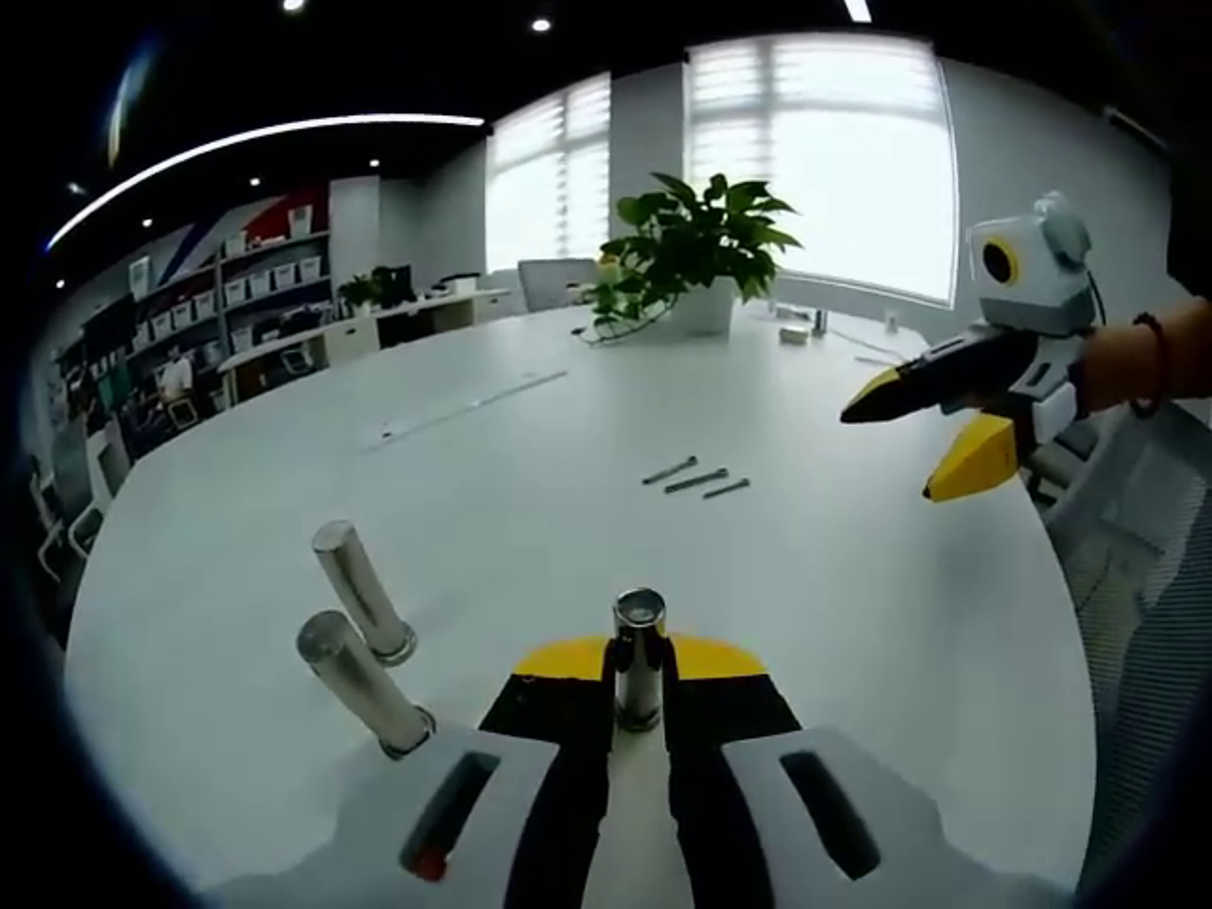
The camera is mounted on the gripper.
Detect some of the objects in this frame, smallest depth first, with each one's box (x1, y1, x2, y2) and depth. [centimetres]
green potted plant: [587, 174, 799, 341]; 70.5 cm
gray office chair: [519, 259, 597, 312]; 158.2 cm

